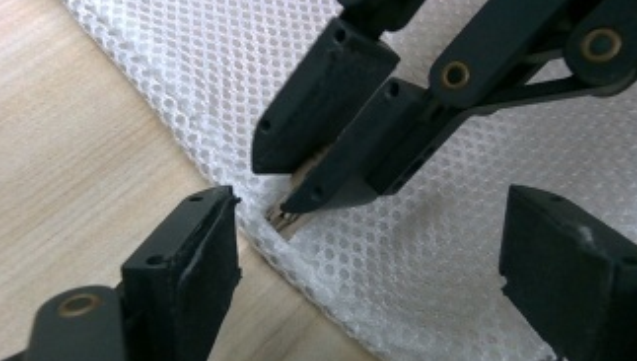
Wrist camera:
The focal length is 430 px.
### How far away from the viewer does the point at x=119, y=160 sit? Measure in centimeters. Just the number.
12.6

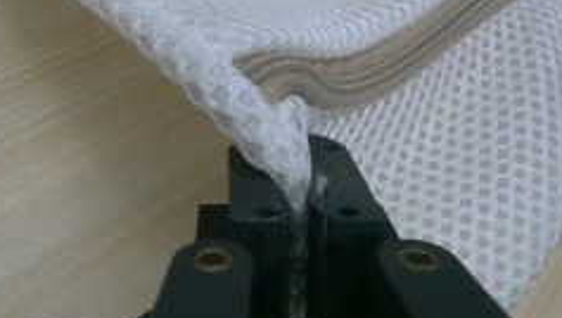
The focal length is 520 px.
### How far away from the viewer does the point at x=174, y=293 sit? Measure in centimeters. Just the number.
6.3

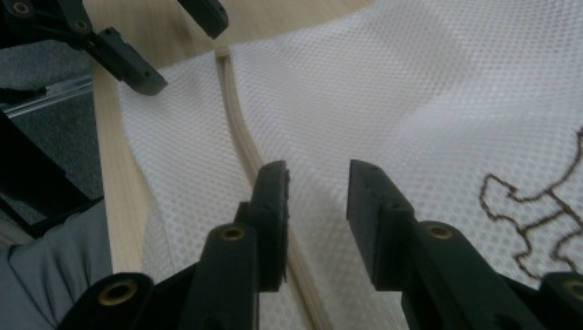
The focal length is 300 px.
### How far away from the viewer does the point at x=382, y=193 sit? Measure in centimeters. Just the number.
7.9

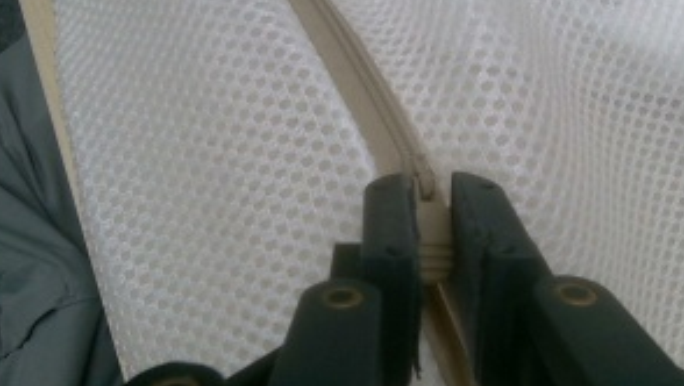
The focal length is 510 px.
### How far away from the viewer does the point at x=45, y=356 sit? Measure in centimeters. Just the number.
22.8

